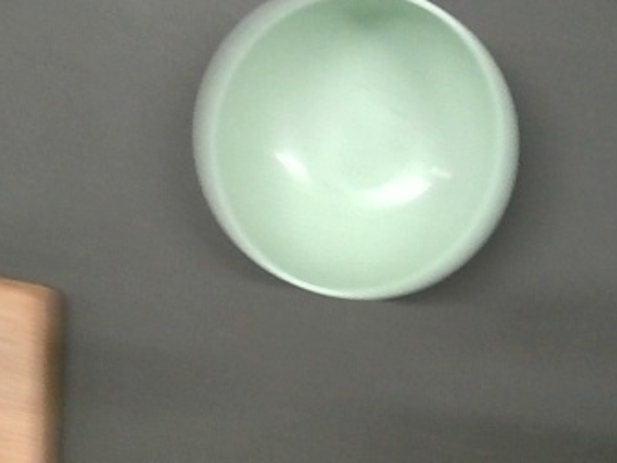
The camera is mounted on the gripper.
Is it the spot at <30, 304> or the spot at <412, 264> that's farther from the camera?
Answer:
spot at <30, 304>
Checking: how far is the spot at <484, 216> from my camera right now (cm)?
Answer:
30.7
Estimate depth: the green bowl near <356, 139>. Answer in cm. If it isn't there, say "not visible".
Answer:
35.9
